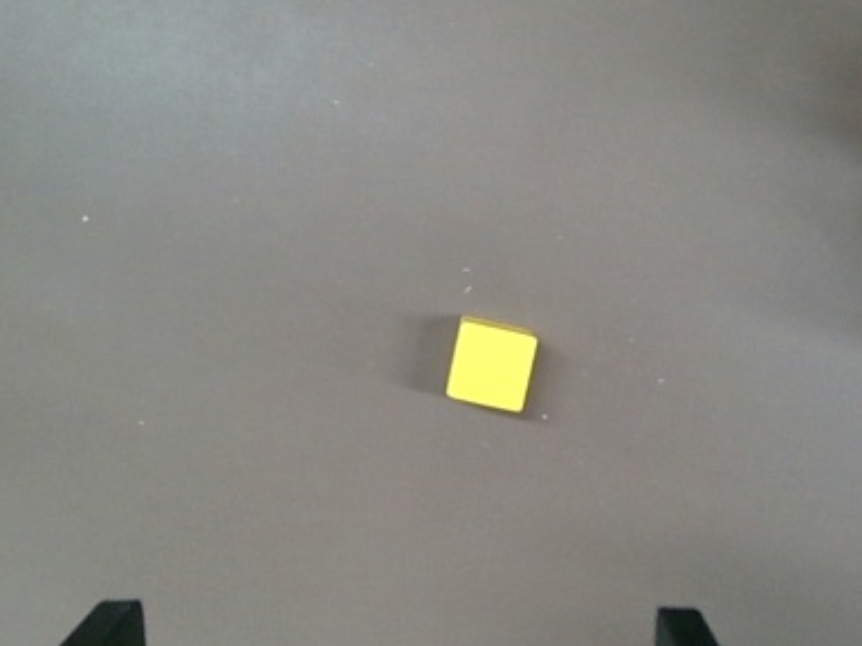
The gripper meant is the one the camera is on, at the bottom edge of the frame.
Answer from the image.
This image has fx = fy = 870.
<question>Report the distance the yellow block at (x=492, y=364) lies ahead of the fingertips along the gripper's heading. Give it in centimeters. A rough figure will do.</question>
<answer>40 cm</answer>
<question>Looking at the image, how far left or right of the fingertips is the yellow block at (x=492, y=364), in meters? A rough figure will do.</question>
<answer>0.03 m right</answer>
